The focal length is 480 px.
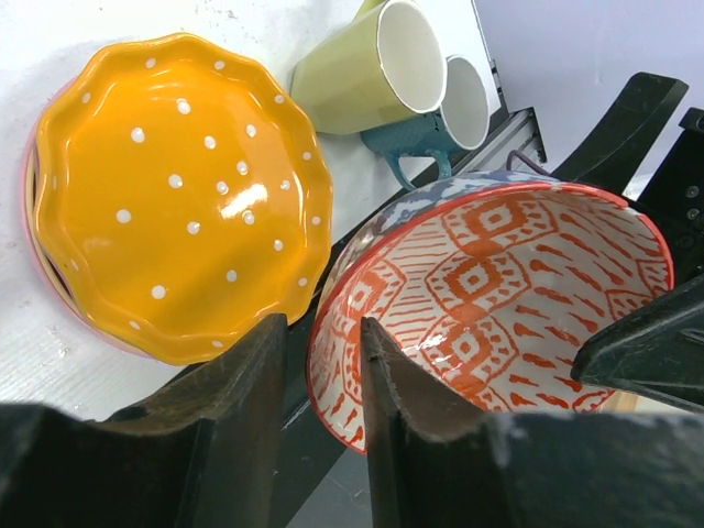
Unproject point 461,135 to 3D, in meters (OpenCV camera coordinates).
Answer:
(0.098, -0.115, 0.429)

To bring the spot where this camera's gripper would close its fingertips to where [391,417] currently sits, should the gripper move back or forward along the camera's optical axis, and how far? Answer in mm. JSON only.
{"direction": "back", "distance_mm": 77}

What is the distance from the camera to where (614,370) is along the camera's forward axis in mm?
144

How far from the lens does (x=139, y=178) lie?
0.27 m

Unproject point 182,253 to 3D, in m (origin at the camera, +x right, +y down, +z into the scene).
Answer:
(-0.103, -0.006, 0.286)

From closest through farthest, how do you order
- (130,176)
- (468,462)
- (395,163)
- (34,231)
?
1. (468,462)
2. (34,231)
3. (130,176)
4. (395,163)

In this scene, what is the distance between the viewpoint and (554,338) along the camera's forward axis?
180 millimetres

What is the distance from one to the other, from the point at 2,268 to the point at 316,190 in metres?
0.20

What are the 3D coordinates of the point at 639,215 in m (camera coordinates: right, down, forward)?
(0.079, -0.013, 0.131)

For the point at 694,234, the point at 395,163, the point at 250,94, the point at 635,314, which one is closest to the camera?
the point at 635,314

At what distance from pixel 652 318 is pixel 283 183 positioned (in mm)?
255

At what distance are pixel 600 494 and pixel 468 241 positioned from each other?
0.482ft

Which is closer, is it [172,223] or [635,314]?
[635,314]

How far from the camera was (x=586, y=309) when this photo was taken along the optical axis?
0.17 m

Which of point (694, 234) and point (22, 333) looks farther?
point (22, 333)

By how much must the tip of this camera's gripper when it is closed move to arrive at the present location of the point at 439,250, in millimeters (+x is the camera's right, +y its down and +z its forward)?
(41, -24, 26)

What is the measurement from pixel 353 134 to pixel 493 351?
32.5cm

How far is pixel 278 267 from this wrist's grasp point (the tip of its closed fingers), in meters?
0.20

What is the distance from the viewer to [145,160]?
0.887ft

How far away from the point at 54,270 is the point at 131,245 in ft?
0.13

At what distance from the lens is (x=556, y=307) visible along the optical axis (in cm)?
17.6

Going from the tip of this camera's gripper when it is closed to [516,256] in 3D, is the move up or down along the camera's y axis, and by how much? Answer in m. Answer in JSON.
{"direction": "up", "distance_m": 0.021}

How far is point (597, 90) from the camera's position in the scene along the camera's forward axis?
0.68 metres

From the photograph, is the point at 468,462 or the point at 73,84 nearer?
the point at 468,462

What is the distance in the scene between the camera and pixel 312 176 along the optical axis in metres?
0.35

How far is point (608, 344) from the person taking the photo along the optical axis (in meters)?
0.14

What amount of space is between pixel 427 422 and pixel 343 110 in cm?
33.7
